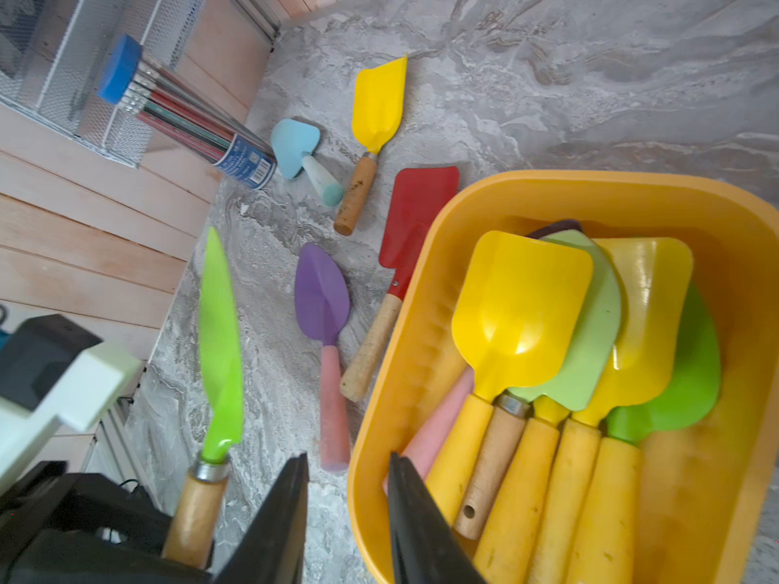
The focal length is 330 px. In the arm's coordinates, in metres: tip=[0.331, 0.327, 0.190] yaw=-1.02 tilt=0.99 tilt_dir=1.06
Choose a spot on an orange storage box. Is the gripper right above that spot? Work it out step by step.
Orange storage box: at (708, 465)
Spot straight below the gripper: (489, 447)
Offset right in the image: about 0.097 m
Offset up in the image: about -0.003 m
Image right, in the arm's axes = (cos(yaw), sin(yaw)) = (cos(-1.02), sin(-1.02)) = (0.523, -0.852)
Image up, in the arm's axes = (-sin(yaw), cos(yaw)) = (0.852, 0.523)
Move = offset right * image right + offset up * image up = 0.097 * (0.523, -0.852) + (-0.003) * (0.852, 0.523) = (0.048, -0.084) m
Target = tip + move = (0.331, 0.327) + (0.048, -0.084) = (0.379, 0.243) m
Distance to move = sqrt(0.048^2 + (-0.084)^2) = 0.097 m
Lined up (within 0.02 m)? 0.097 >= 0.02, so no
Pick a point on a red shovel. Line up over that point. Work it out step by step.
Red shovel: at (426, 187)
Spot straight below the gripper: (489, 447)
Offset right in the image: about -0.031 m
Offset up in the image: about 0.198 m
Image right, in the arm's axes = (cos(yaw), sin(yaw)) = (cos(-1.02), sin(-1.02)) = (0.523, -0.852)
Image up, in the arm's axes = (-sin(yaw), cos(yaw)) = (0.852, 0.523)
Move = offset right * image right + offset up * image up = -0.031 * (0.523, -0.852) + 0.198 * (0.852, 0.523) = (0.152, 0.130) m
Target = tip + move = (0.331, 0.327) + (0.152, 0.130) = (0.483, 0.457) m
Distance to move = sqrt(0.152^2 + 0.130^2) = 0.200 m
Lined up before the move (within 0.02 m)? 0.200 >= 0.02, so no
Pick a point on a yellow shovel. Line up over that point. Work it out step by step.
Yellow shovel: at (380, 83)
Spot straight below the gripper: (489, 447)
Offset right in the image: about -0.070 m
Offset up in the image: about 0.337 m
Image right, in the arm's axes = (cos(yaw), sin(yaw)) = (cos(-1.02), sin(-1.02)) = (0.523, -0.852)
Image up, in the arm's axes = (-sin(yaw), cos(yaw)) = (0.852, 0.523)
Move = offset right * image right + offset up * image up = -0.070 * (0.523, -0.852) + 0.337 * (0.852, 0.523) = (0.251, 0.236) m
Target = tip + move = (0.331, 0.327) + (0.251, 0.236) = (0.582, 0.563) m
Distance to move = sqrt(0.251^2 + 0.236^2) = 0.345 m
Lined up before the move (within 0.02 m)? 0.345 >= 0.02, so no
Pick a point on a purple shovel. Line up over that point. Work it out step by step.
Purple shovel: at (322, 297)
Spot straight below the gripper: (489, 447)
Offset right in the image: about -0.161 m
Offset up in the image: about 0.129 m
Image right, in the arm's axes = (cos(yaw), sin(yaw)) = (cos(-1.02), sin(-1.02)) = (0.523, -0.852)
Image up, in the arm's axes = (-sin(yaw), cos(yaw)) = (0.852, 0.523)
Move = offset right * image right + offset up * image up = -0.161 * (0.523, -0.852) + 0.129 * (0.852, 0.523) = (0.026, 0.205) m
Target = tip + move = (0.331, 0.327) + (0.026, 0.205) = (0.357, 0.532) m
Distance to move = sqrt(0.026^2 + 0.205^2) = 0.207 m
Lined up before the move (within 0.02 m)? 0.207 >= 0.02, so no
